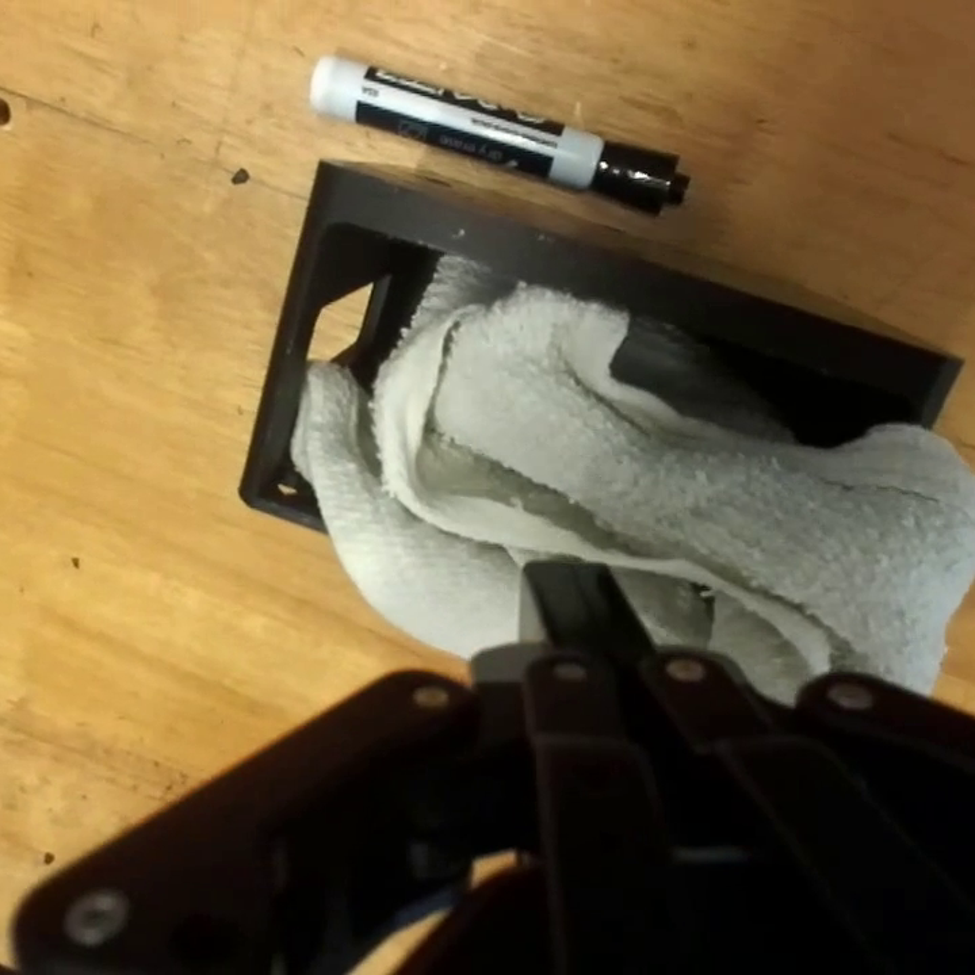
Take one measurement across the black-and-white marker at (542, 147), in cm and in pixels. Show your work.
Real size ≈ 12.0 cm
Edges: (311, 79), (684, 190)
Apparent size = √((684 − 311)² + (190 − 79)²) = 389 px
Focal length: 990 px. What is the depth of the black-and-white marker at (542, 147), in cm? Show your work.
Depth = focal length × real size / apparent size = 990 × 12.0 / 389 = 30.5 cm
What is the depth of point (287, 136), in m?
0.332
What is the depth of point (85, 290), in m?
0.361
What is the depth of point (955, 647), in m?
0.342
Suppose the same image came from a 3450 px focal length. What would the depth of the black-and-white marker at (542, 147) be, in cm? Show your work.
Depth = focal length × real size / apparent size = 3450 × 12.0 / 389 = 106.4 cm
